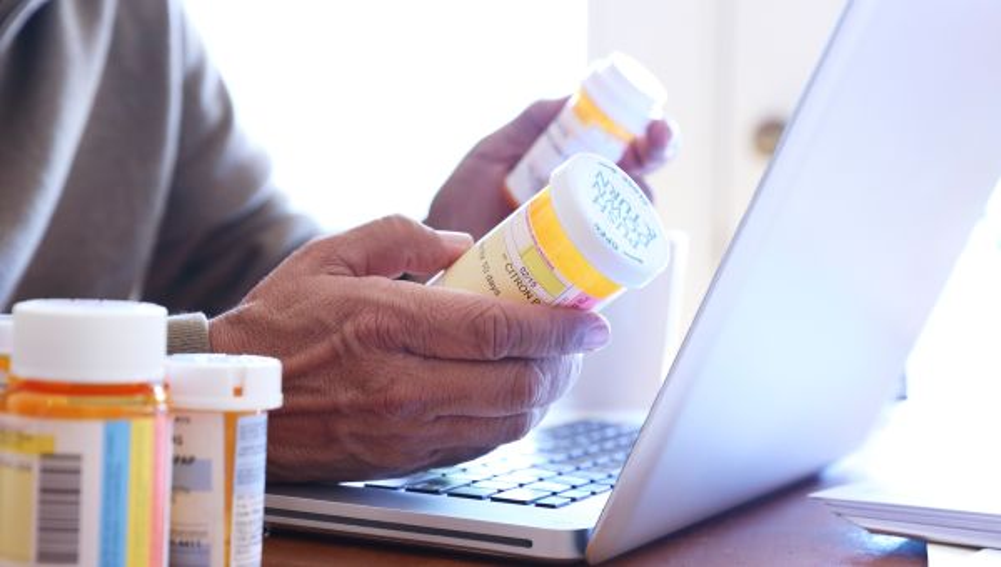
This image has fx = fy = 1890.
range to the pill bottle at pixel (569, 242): 0.626 meters
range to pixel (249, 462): 0.563 meters
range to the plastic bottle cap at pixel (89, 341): 0.524 meters
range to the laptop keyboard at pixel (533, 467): 0.777 meters
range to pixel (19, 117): 0.992 meters
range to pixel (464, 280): 0.688 meters
